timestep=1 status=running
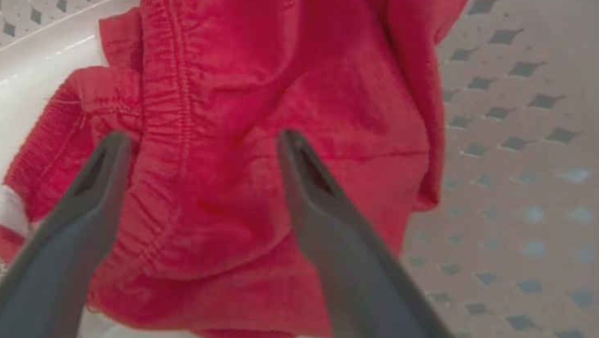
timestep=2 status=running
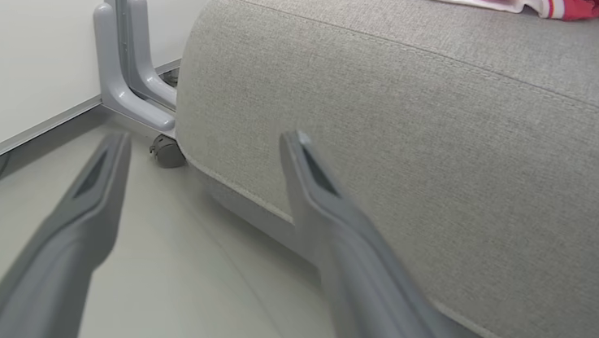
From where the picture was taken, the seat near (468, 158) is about 0.332 m away.
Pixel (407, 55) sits 0.337 m from the camera.
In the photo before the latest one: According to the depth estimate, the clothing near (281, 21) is 0.119 m from the camera.
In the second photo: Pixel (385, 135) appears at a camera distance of 0.354 m.
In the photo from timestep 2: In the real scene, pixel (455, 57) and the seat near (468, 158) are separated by 0.079 m, point to point.
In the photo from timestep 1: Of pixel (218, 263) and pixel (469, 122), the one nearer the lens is pixel (218, 263).
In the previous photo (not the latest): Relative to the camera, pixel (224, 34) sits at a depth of 0.125 m.
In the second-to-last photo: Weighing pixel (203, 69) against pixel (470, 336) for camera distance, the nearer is pixel (203, 69).
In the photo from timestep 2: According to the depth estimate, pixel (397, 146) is 0.353 m from the camera.
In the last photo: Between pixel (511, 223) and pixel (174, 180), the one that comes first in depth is pixel (511, 223).
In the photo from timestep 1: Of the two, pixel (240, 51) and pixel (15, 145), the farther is pixel (15, 145).
